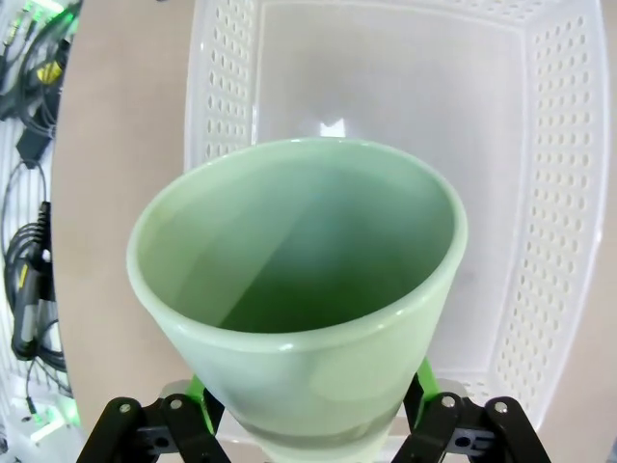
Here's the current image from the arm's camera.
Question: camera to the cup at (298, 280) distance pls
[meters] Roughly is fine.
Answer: 0.14 m

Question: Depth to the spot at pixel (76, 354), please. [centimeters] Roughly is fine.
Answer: 27 cm

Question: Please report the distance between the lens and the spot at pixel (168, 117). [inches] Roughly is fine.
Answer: 10 in

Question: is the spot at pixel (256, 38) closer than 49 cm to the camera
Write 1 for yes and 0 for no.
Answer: 1

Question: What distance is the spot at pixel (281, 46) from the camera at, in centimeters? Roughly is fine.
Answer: 23 cm

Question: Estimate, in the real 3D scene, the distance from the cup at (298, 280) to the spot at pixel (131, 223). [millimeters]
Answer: 179 mm

